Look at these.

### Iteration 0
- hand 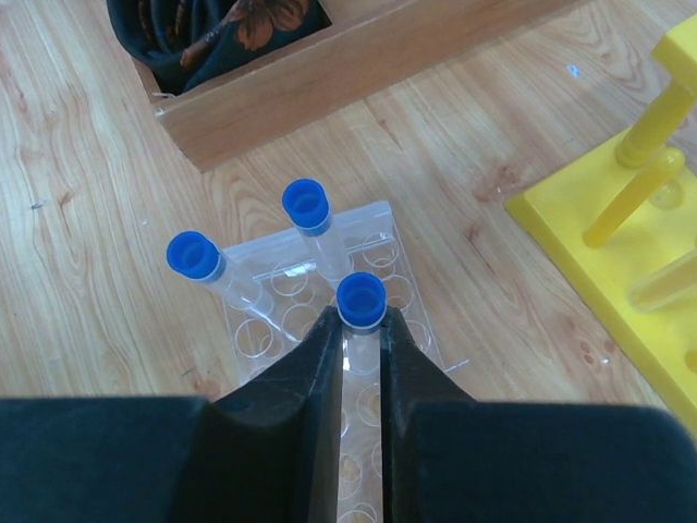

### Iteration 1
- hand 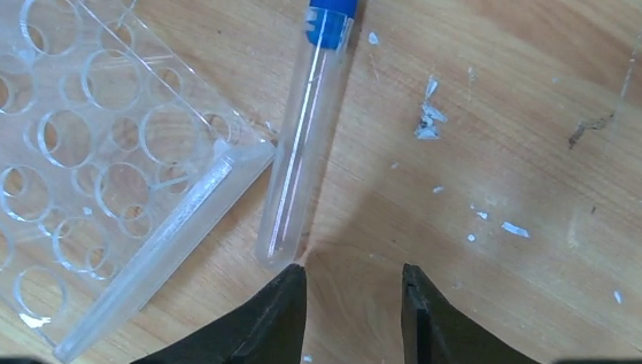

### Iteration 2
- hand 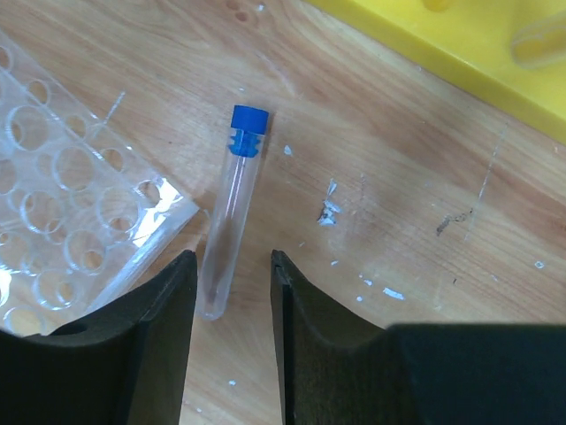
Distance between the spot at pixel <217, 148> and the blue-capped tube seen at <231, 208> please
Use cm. 2.4 cm
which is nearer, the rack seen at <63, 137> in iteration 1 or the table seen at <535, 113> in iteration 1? The table
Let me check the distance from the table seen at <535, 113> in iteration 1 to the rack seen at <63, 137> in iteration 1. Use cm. 14.4 cm
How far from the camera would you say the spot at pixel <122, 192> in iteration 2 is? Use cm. 14.7 cm
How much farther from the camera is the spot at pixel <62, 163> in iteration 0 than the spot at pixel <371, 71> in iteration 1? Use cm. 11.3 cm
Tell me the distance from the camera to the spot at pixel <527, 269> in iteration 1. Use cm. 14.4 cm
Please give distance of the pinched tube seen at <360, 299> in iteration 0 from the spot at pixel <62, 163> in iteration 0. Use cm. 21.6 cm
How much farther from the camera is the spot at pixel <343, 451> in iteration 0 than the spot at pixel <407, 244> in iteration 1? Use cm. 4.4 cm
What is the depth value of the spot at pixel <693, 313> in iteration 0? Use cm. 18.3 cm
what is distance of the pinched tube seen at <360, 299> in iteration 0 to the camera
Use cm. 12.1 cm
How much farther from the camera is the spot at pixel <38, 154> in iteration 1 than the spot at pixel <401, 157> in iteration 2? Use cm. 2.2 cm
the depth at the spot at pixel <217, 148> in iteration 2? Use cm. 14.4 cm
